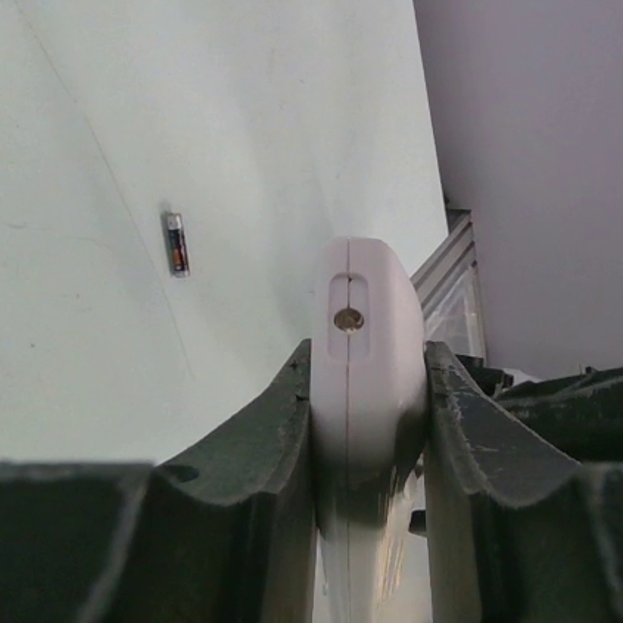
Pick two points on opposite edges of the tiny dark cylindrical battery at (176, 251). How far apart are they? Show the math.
Actual size ≈ 4.3 cm
Edge pixels: (171, 213), (181, 277)
Apparent size = √((181 − 171)² + (277 − 213)²) = 65 px
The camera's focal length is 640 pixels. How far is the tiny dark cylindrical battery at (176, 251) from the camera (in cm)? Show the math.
Distance = focal length × actual size ÷ apparent size = 640 × 4.3 ÷ 65 = 42.3 cm
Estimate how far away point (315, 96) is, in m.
0.546
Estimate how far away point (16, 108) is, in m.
0.324
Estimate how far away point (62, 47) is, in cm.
34.3
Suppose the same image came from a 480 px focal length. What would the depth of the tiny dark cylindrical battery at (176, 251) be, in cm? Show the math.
Distance = focal length × actual size ÷ apparent size = 480 × 4.3 ÷ 65 = 31.8 cm
